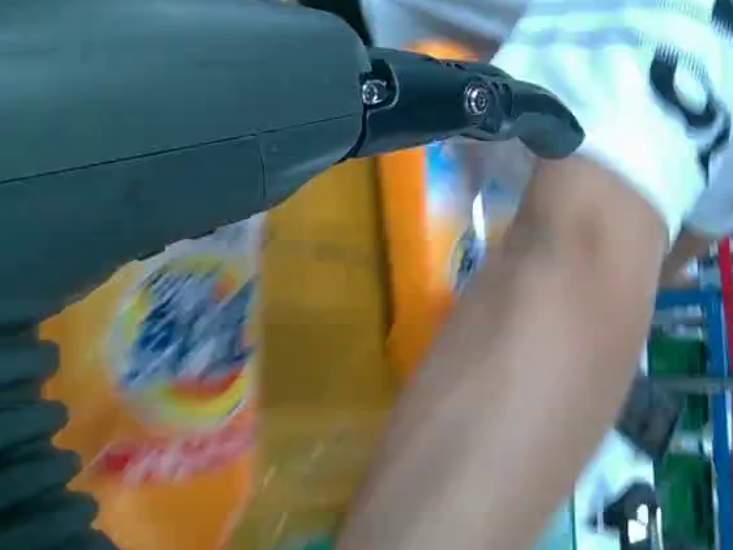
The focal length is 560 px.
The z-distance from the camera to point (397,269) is 38.3 cm.
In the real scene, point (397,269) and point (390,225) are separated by 3.2 cm, point to point.
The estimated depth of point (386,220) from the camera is 39.7 cm.
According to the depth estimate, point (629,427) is 70.0 cm from the camera.
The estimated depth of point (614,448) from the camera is 87.3 cm.
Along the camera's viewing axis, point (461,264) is 37.4 cm out.
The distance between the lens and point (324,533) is 34.6 cm.
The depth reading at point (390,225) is 39.0 cm.
